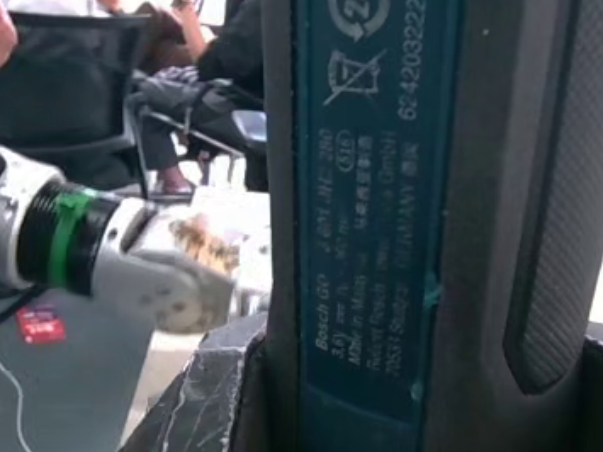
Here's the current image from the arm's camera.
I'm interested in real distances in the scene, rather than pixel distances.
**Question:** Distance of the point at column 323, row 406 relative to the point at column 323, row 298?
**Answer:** approx. 1.3 cm

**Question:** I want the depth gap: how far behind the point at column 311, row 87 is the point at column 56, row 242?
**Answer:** approx. 25.8 cm

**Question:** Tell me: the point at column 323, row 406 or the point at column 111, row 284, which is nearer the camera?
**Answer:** the point at column 323, row 406

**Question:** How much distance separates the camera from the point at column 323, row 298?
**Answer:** approx. 6.6 cm

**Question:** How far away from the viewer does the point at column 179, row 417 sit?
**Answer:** approx. 6.7 cm

